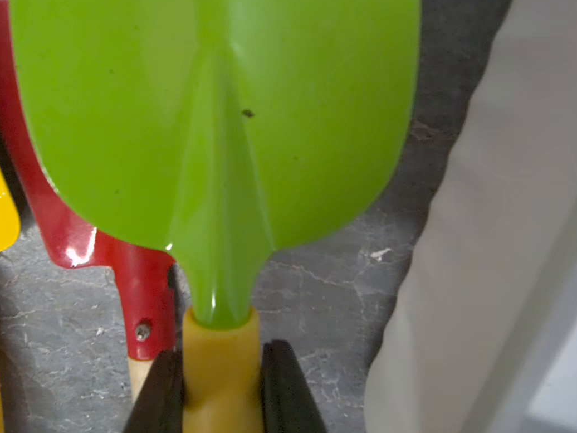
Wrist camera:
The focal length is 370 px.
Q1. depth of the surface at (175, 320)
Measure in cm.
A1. 14.6 cm.

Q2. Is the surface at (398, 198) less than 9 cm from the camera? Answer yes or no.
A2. No.

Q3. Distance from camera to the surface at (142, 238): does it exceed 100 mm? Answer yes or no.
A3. No.

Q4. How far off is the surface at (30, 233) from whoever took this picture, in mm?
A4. 130 mm.

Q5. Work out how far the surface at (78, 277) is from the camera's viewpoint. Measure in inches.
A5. 5.5 in.

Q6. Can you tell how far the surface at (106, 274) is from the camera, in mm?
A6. 139 mm.

